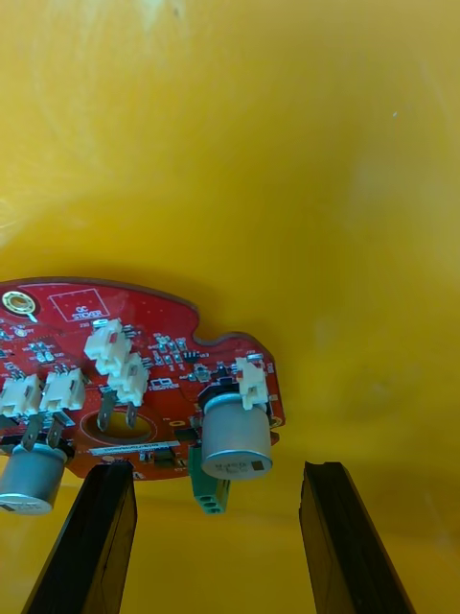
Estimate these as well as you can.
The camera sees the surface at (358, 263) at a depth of 8.4 cm.
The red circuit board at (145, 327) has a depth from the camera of 7.7 cm.
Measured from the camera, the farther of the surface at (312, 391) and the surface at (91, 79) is the surface at (312, 391).
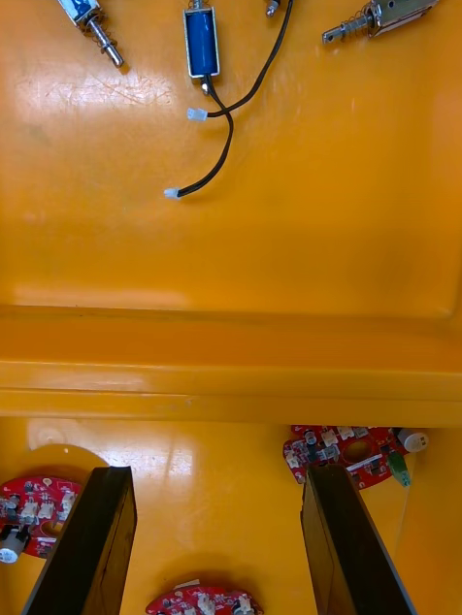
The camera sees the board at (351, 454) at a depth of 26.2 cm.
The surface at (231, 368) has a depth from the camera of 17.6 cm.
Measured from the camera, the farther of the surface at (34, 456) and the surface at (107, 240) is the surface at (34, 456).
